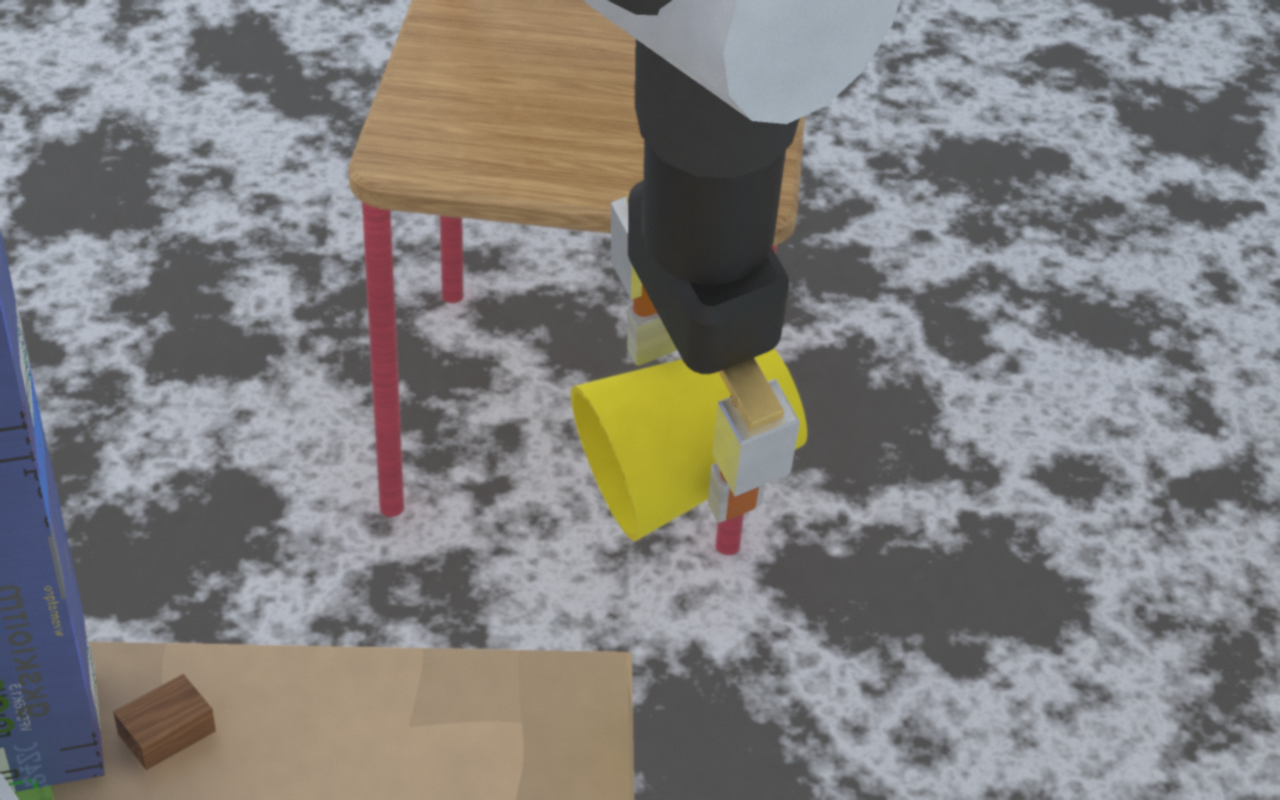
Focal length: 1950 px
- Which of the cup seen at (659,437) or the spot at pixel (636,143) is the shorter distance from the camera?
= cup seen at (659,437)
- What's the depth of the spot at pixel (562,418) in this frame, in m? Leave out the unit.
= 2.32
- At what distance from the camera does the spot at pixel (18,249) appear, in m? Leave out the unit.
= 2.51
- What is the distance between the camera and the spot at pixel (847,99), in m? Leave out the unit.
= 2.86
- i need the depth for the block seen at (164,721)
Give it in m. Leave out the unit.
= 0.78
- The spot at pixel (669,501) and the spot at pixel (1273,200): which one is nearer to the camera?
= spot at pixel (669,501)
